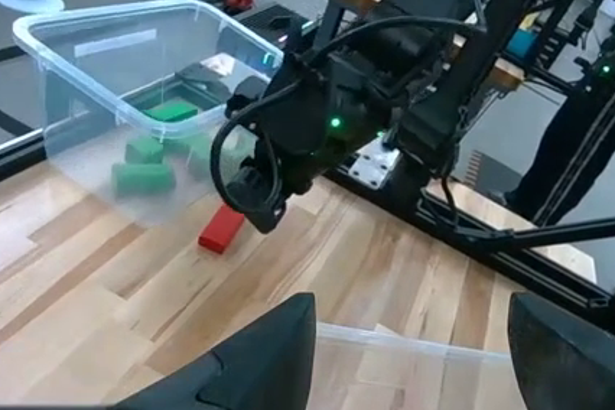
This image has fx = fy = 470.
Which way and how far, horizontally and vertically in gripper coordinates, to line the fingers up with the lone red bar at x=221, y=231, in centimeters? 18.1 centimeters to the left, 11.8 centimeters down
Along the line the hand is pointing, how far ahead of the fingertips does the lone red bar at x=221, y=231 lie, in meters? approx. 0.392 meters
